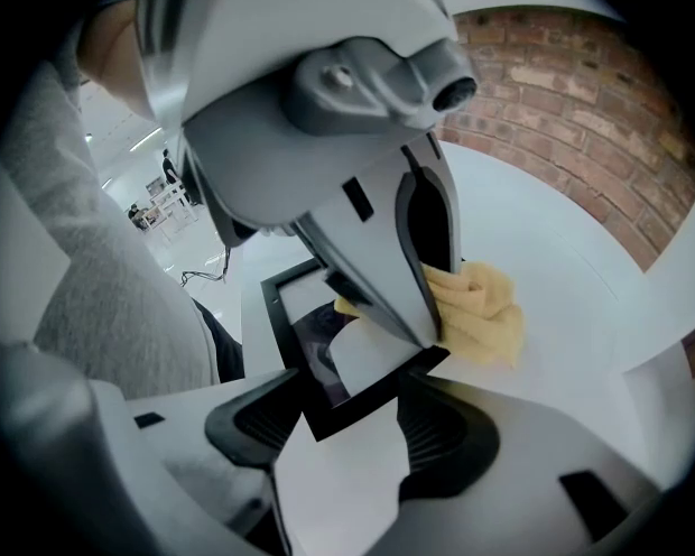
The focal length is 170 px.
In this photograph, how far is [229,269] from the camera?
1369mm

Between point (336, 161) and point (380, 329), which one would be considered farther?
point (380, 329)

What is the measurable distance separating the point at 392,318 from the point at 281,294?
0.409 feet

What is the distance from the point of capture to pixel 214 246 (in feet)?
5.365

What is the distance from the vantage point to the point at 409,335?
9.4 cm

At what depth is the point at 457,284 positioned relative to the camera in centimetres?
8.1

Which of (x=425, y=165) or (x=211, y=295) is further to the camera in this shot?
(x=211, y=295)

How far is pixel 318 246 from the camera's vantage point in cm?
5.5

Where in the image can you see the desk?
(575,285)

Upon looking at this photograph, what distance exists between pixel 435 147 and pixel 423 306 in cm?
10.0

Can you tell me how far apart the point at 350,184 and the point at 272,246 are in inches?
8.20

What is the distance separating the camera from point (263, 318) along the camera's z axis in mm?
154

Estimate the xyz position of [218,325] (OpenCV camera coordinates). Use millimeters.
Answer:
(-285, 101, 309)

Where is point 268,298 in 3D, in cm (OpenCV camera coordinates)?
(-8.2, 2.1, 16.6)

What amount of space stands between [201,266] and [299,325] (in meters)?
1.994

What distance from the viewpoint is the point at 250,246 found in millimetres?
240

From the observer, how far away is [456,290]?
0.080m

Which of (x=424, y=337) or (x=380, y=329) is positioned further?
(x=380, y=329)
